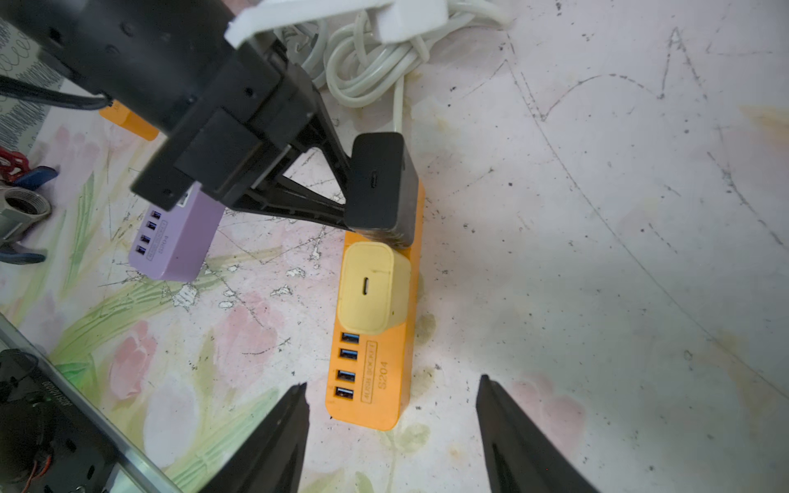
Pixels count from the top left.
What forward distance along the approach axis separates the fingertips from the orange power strip at (368, 387) in cm? Answer: approximately 5.0 cm
Q: lateral offset of the orange power strip at (368, 387) from the end effector's fingertips. In cm, please. Answer: left: 1.4 cm
